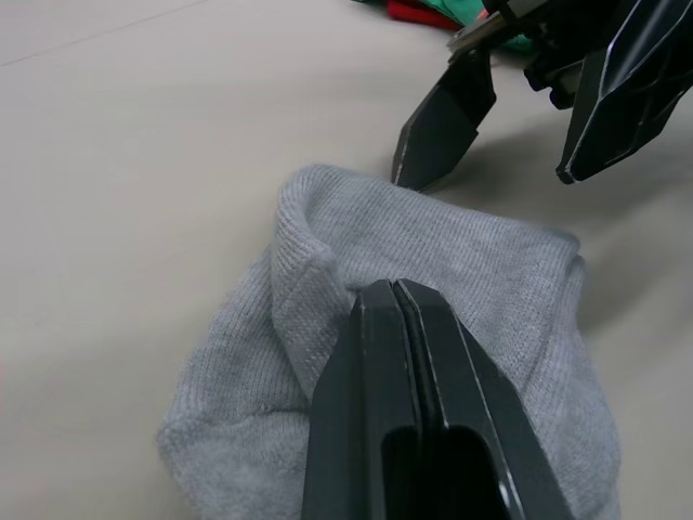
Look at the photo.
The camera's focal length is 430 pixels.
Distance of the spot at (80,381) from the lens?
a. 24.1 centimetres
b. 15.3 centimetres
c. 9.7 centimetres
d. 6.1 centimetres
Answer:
c. 9.7 centimetres
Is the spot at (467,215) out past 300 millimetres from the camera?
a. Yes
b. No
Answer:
b. No
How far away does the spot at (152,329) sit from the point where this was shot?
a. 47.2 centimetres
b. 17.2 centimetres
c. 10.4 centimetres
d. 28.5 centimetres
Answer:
c. 10.4 centimetres
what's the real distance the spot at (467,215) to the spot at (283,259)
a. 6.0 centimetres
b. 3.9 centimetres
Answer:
a. 6.0 centimetres
